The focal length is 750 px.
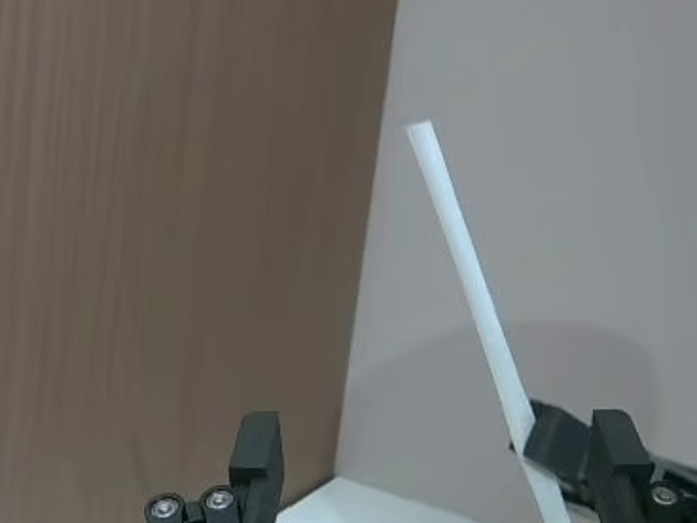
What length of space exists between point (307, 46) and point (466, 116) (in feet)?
0.616

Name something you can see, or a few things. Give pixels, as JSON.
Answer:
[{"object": "straw", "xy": [468, 271]}]

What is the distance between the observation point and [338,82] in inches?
28.13

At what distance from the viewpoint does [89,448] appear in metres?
0.523

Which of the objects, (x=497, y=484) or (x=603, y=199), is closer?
(x=603, y=199)

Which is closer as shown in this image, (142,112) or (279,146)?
(142,112)

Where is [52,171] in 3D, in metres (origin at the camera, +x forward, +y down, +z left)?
(0.453, -0.053, 0.173)

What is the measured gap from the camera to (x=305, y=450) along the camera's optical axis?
807 millimetres

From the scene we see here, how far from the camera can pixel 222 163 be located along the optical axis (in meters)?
0.588

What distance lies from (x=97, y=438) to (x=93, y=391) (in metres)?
0.037

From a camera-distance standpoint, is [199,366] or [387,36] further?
[387,36]

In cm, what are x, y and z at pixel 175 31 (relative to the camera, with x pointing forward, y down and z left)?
(51.7, -15.5, 11.6)

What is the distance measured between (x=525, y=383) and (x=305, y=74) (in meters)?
0.376

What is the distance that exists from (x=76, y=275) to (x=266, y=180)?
0.669ft

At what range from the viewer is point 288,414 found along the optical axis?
2.489 ft

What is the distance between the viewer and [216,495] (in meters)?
0.160

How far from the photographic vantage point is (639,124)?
67.9 cm

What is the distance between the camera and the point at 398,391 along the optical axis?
0.829 m
